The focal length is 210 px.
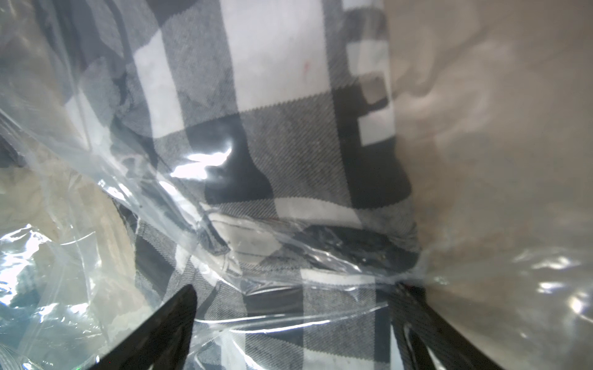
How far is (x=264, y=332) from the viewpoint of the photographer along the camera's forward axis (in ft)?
0.404

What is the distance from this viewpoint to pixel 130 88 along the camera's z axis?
0.301ft

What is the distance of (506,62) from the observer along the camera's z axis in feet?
0.205

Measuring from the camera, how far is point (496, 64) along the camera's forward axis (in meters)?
0.064

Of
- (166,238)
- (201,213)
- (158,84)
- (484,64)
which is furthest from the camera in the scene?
(166,238)

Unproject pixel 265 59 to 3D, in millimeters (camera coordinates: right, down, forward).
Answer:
(-9, -39, 69)

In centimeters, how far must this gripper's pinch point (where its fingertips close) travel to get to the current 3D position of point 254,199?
4.8

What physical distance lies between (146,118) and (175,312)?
7.7 cm

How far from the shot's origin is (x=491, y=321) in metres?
0.085

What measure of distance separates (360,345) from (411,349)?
2.6cm

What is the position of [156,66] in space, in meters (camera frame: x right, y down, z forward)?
(-0.055, -0.044, 0.084)

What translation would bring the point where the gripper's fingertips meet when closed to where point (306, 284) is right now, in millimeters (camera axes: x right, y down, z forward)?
(7, -1, 14)

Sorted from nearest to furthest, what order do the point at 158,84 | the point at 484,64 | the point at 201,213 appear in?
the point at 484,64 < the point at 158,84 < the point at 201,213

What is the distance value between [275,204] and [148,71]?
7.4cm

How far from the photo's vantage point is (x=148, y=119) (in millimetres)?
93

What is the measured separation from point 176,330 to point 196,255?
5.5cm

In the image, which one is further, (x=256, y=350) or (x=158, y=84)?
(x=256, y=350)

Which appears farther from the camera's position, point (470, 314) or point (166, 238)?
point (166, 238)

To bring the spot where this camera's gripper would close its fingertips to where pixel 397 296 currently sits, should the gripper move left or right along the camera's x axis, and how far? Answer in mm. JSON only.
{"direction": "right", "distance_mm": 45}

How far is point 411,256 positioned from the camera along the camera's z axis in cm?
8.8

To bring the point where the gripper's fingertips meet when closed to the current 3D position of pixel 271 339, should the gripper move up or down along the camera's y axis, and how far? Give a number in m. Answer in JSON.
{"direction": "down", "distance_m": 0.035}

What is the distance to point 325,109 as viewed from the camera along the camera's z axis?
73mm

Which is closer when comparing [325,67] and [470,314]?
[325,67]

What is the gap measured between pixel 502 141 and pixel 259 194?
0.091 metres

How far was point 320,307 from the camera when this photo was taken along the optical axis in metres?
0.107

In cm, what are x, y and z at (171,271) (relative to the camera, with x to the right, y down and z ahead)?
(-9.5, 6.4, 16.3)

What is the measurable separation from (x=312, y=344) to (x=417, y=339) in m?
0.053
